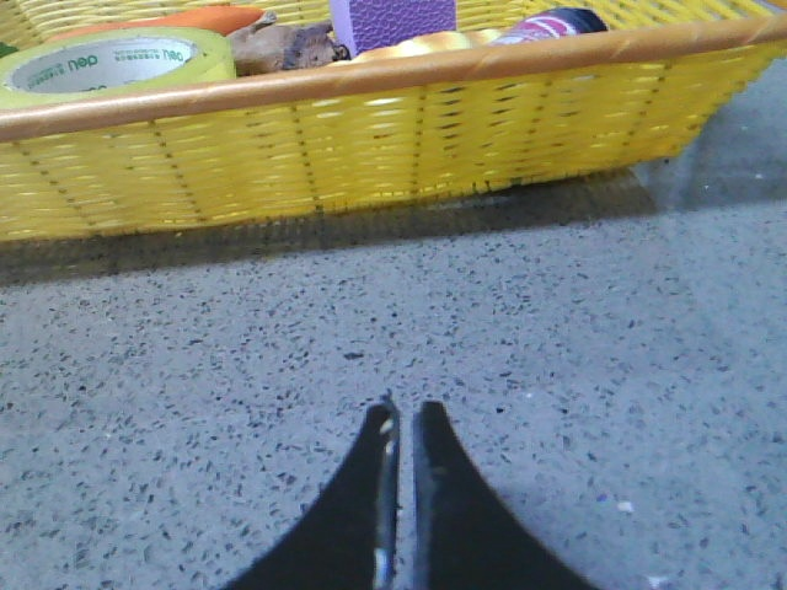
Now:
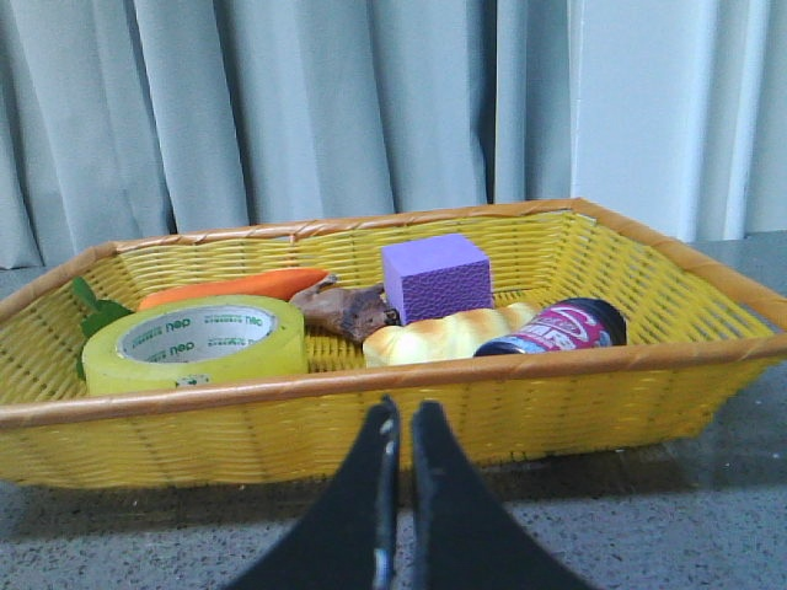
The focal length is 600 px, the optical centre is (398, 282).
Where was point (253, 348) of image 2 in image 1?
[169, 76]
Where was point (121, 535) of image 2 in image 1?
[45, 284]
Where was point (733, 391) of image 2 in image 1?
[727, 95]
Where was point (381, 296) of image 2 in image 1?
[329, 35]
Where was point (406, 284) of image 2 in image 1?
[354, 7]
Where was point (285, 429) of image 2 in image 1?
[211, 158]
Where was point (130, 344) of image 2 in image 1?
[25, 83]
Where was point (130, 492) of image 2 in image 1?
[53, 244]
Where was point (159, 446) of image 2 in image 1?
[65, 183]
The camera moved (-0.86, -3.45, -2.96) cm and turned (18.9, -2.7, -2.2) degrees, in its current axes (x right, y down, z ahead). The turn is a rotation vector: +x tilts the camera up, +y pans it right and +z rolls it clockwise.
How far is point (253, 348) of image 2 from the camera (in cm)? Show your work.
Match in image 1: (169, 76)
Lens distortion: small
Without the rotation = (169, 76) rotated by (-18.9, 2.7, 2.2) degrees = (217, 276)
Shift in y = 276 - 348 = -72 px
Pixels from centre = 276 - 282 = -6 px
Depth = (focal length × move down - pixels from centre × move ahead) / shift = (600 × (-3.45) - (-6) × (-2.96)) / (-72) = (-2070 - 17.76) / (-72) = -2087.76 / (-72) = 29.0 cm
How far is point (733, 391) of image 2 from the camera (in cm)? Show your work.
Match in image 1: (727, 95)
Lens distortion: small
Without the rotation = (727, 95) rotated by (-18.9, 2.7, 2.2) degrees = (753, 309)
Shift in y = 309 - 391 = -82 px
Pixels from centre = 309 - 282 = 27 px
Depth = (focal length × move down - pixels from centre × move ahead) / shift = (600 × (-3.45) - 27 × (-2.96)) / (-82) = (-2070 - (-79.92)) / (-82) = -1990.08 / (-82) = 24.3 cm
